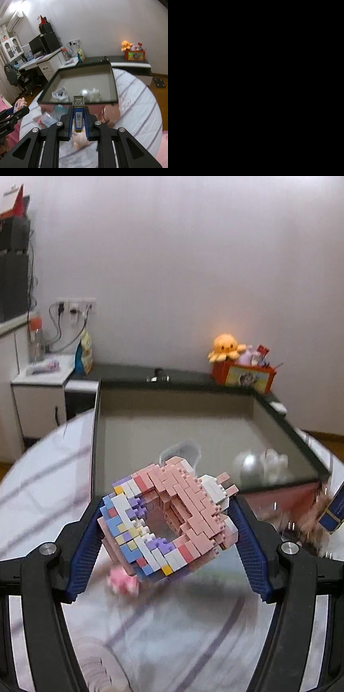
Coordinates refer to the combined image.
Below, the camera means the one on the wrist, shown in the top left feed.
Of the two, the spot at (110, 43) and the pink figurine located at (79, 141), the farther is the spot at (110, 43).
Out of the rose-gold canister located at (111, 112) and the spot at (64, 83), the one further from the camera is the spot at (64, 83).
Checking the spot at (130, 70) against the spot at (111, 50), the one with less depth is the spot at (130, 70).
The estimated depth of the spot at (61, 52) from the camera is 1354 millimetres.
